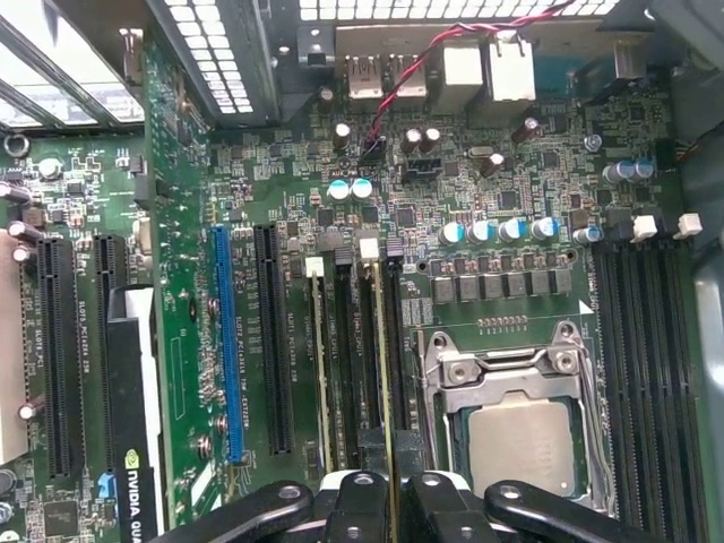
The distance from the camera to point <688, 322> comes out to 8 inches.
From the lens, the processor socket at <526, 434> is about 7 inches away.
The 3D distance between the processor socket at <526, 434> and point <572, 214> comes to 4 inches.
The segment joining point <191, 283> and point <489, 325> has a length of 5 inches.
Measured from the camera, point <572, 214> is 8 inches away.
